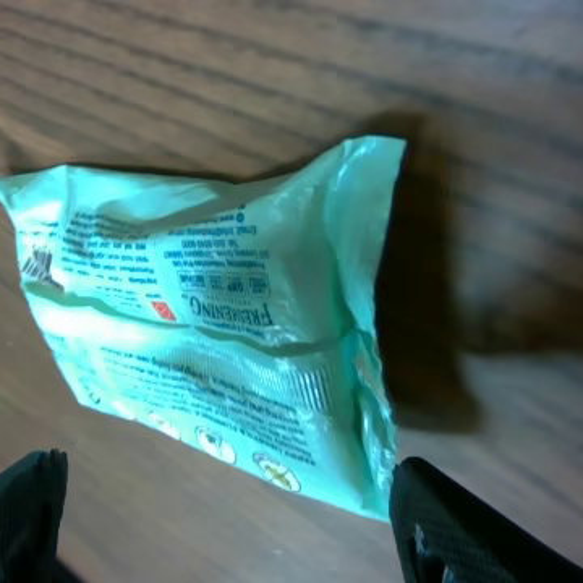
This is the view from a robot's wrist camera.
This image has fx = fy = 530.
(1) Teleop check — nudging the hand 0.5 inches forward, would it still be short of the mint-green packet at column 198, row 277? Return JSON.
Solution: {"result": true}
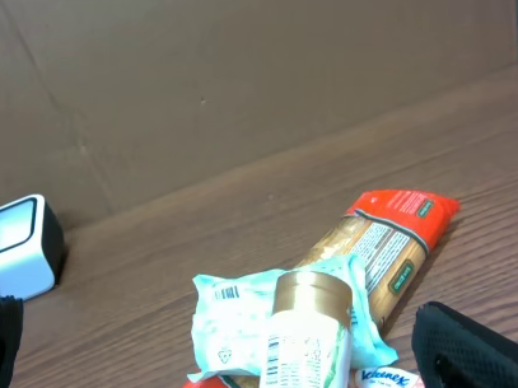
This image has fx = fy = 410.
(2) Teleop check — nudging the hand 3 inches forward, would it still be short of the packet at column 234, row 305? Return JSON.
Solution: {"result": true}
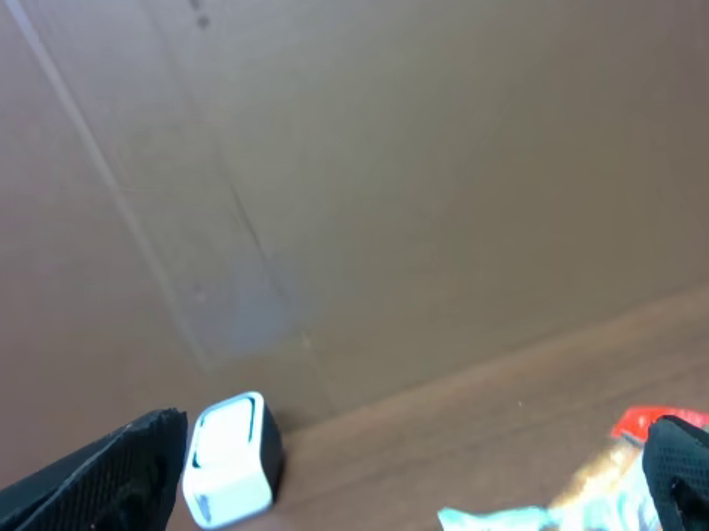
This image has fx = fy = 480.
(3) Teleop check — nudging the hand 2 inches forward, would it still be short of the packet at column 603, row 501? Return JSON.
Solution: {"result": true}
